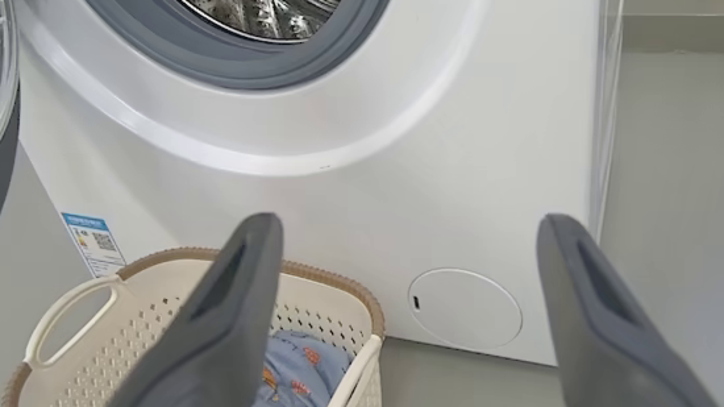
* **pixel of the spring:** not in the image
* **basket pixel:** x=138, y=266
